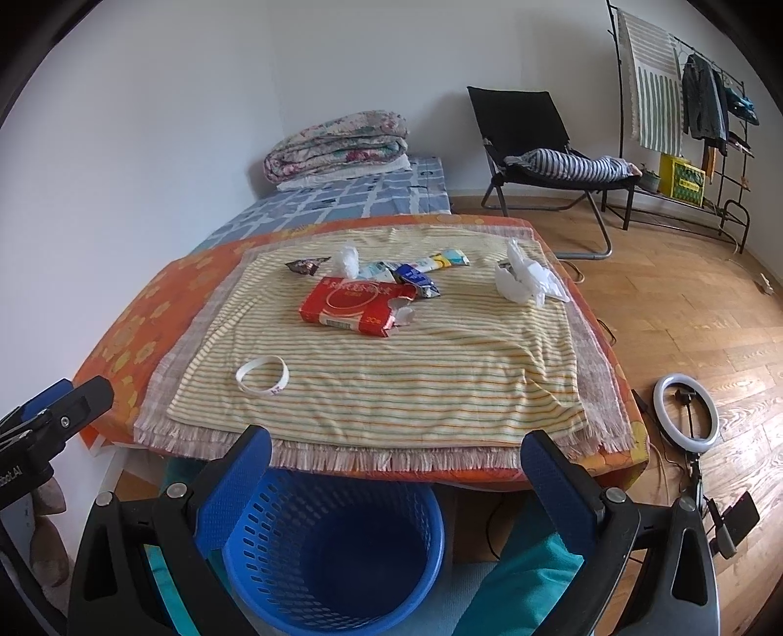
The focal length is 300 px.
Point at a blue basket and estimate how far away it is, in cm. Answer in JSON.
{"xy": [322, 555], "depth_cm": 42.1}
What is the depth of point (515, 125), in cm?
123.1
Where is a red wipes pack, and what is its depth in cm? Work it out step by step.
Position in the image: (373, 307)
Edges: (303, 301), (412, 312)
Apparent span = √((412 - 303)² + (312 - 301)²) = 110 px
Real span ≈ 15.6 cm
Depth = focal length · real span / apparent span = 300 · 15.6 / 110 = 42.5 cm
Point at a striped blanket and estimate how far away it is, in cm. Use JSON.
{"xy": [482, 370], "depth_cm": 32.3}
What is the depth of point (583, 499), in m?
0.060
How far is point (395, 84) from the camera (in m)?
1.375
